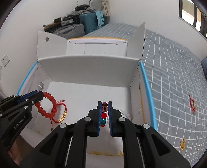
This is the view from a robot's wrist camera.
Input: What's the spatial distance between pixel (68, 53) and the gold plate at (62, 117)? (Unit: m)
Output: 0.357 m
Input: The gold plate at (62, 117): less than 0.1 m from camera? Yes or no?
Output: no
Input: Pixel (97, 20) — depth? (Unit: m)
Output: 0.740 m
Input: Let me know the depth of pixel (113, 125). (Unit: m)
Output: 0.070 m
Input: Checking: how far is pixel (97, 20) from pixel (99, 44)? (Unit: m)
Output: 0.663 m
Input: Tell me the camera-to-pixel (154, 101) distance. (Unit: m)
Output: 0.236 m
